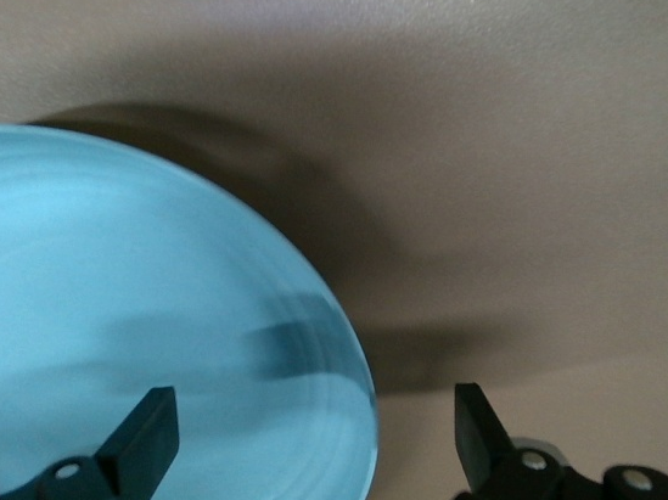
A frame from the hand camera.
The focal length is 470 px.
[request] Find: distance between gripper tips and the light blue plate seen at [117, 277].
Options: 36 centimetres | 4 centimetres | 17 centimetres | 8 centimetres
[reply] 8 centimetres
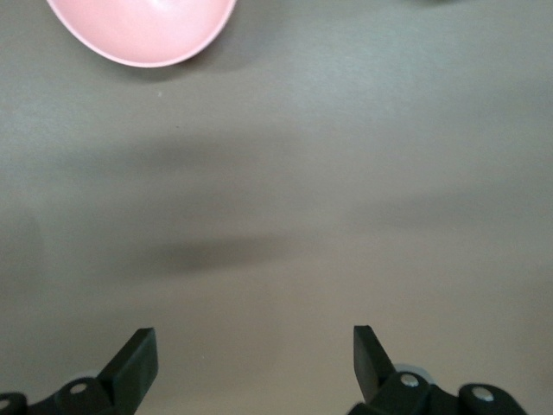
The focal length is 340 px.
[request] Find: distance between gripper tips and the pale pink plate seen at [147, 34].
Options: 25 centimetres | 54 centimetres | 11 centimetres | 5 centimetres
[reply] 25 centimetres
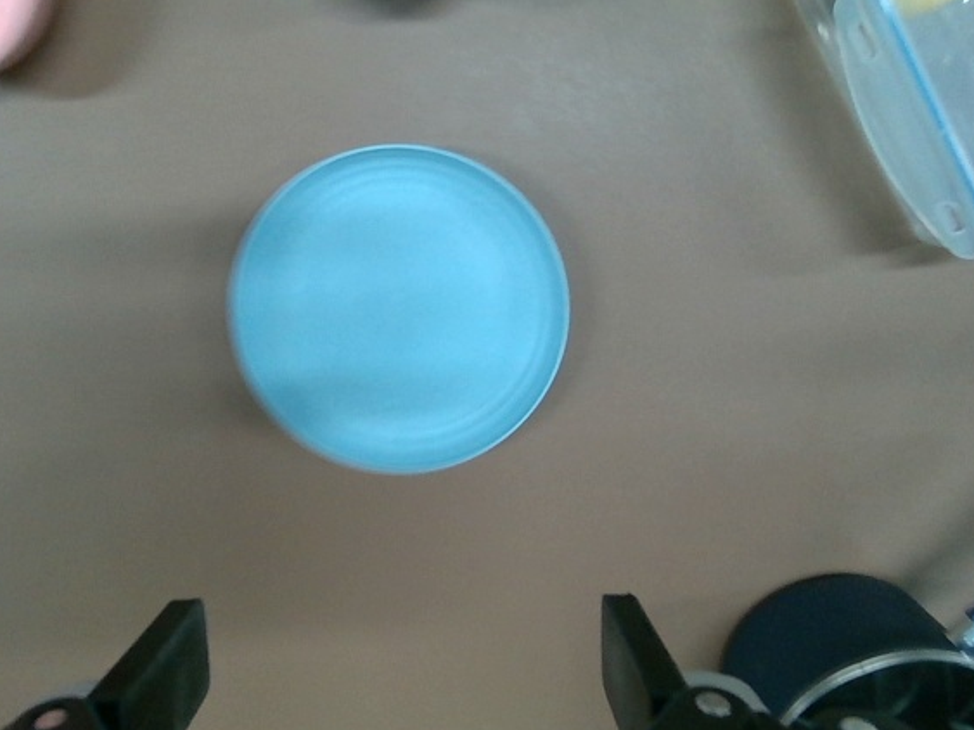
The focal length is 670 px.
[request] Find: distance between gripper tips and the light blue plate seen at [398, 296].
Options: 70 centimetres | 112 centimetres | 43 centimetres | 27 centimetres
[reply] 27 centimetres
